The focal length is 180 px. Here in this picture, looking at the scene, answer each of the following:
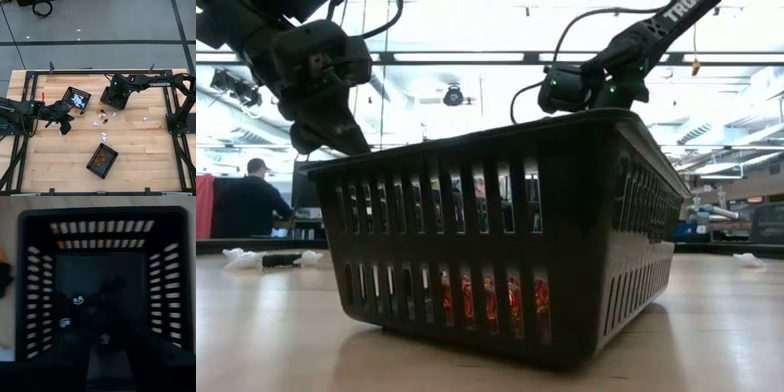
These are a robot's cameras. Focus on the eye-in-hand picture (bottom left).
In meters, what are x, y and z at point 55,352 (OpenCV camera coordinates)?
(-0.016, 0.021, 0.064)

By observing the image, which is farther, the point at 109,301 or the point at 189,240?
the point at 109,301

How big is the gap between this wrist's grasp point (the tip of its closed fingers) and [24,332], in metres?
0.054

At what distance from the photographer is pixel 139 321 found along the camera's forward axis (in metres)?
0.163

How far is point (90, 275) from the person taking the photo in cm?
16.4

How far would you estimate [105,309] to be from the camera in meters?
0.155

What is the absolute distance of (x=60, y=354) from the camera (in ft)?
0.204

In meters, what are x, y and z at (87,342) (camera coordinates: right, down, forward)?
(-0.005, 0.024, 0.088)

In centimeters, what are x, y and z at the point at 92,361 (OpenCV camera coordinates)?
(-0.5, 6.1, 16.1)

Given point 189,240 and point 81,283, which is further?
point 81,283

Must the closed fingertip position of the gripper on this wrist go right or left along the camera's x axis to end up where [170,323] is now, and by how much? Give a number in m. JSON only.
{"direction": "right", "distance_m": 0.048}

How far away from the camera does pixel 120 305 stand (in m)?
0.163

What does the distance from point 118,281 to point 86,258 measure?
36 millimetres

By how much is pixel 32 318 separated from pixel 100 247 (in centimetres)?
8.2

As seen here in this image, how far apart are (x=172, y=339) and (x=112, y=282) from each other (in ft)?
0.225

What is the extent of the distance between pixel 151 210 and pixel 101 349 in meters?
0.116

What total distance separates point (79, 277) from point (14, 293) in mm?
64

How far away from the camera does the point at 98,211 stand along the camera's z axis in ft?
0.377

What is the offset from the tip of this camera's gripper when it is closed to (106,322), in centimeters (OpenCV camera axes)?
(0.2, 0.5, 4.0)

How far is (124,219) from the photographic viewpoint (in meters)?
0.122

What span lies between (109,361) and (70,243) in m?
0.111

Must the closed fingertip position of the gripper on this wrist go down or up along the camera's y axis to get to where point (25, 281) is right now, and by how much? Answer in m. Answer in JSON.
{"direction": "up", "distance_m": 0.027}

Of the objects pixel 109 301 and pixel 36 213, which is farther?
pixel 109 301

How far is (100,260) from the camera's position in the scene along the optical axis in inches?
6.48

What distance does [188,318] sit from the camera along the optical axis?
115 mm
